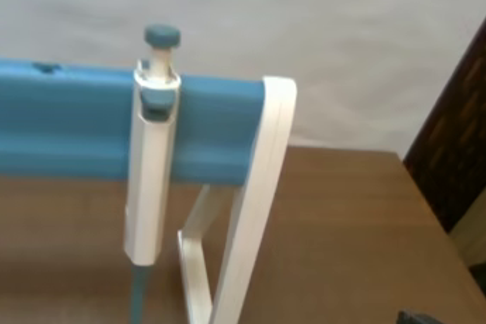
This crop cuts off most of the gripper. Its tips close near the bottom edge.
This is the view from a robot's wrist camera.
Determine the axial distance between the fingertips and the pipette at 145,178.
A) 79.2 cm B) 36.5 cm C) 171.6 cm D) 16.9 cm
D)

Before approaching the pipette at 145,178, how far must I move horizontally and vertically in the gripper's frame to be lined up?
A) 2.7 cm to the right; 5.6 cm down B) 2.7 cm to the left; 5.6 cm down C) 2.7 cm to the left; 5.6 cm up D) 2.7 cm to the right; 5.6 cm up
B)

